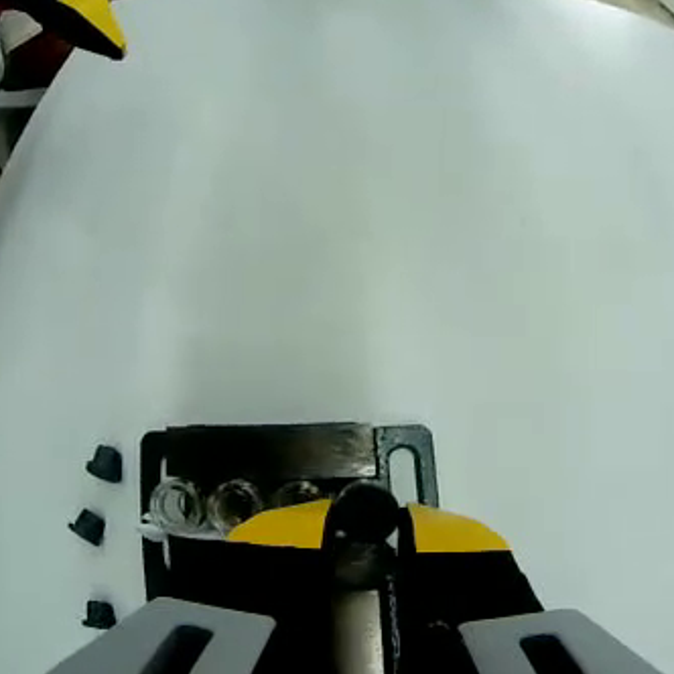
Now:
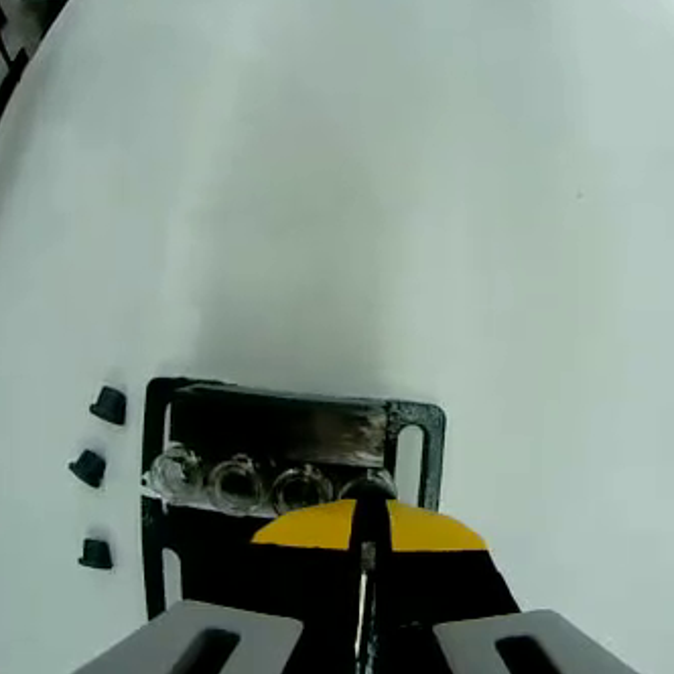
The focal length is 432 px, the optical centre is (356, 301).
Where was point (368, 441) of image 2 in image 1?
[357, 452]
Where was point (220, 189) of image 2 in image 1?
[195, 257]
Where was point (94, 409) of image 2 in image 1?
[90, 467]
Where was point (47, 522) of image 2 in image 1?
[49, 587]
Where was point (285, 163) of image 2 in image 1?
[251, 228]
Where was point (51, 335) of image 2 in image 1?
[45, 403]
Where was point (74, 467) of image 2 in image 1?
[73, 527]
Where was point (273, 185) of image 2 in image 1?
[242, 248]
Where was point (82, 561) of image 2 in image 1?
[85, 622]
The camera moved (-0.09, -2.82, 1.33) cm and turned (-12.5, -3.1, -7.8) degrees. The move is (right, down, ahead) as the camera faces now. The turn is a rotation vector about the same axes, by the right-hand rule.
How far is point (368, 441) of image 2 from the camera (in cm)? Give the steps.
Same point in image 1: (357, 452)
Lens distortion: small
Without the rotation = (357, 452) rotated by (12.5, 3.1, 7.8) degrees = (366, 353)
Disparity in y = 353 - 441 = -88 px
Pixels from centre = 353 - 301 = 52 px
Depth = (focal length * move down - pixels from centre * move ahead) / disparity = (432 * (-2.82) - 52 * 1.33) / (-88) = (-1218.24 - 69.16) / (-88) = -1287.4 / (-88) = 14.6 cm
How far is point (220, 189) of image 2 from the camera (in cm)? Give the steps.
Same point in image 1: (195, 257)
Lens distortion: too large to triangulate
Estimated depth ~ 20.9 cm
